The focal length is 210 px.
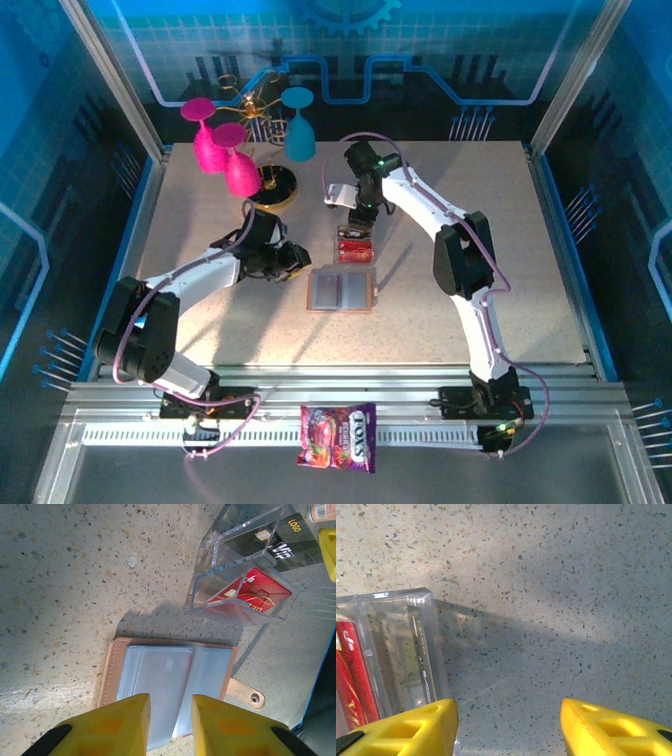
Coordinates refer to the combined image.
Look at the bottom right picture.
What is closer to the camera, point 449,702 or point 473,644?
point 449,702

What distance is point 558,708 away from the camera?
0.18 meters

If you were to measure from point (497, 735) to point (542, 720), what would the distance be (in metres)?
0.04

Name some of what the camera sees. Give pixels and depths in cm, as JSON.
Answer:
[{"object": "red card", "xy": [349, 672], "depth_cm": 11.2}]

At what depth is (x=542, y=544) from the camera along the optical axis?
0.15m

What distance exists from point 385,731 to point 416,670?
92mm

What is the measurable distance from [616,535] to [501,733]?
188 mm

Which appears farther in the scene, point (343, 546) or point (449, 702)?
point (343, 546)

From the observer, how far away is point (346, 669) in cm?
11.3

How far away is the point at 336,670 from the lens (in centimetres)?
12.1

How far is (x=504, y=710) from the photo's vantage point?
0.570ft

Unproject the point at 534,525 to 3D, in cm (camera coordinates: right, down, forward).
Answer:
(2.2, -7.6, 15.1)

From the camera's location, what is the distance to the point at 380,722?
6.9 cm

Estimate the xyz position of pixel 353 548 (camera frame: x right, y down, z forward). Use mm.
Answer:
(-95, -51, 132)

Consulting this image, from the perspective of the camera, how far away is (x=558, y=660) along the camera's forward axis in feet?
0.57

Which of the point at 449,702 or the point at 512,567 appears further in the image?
the point at 512,567

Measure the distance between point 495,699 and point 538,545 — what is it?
125 mm

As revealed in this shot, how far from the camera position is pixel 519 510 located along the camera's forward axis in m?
0.15
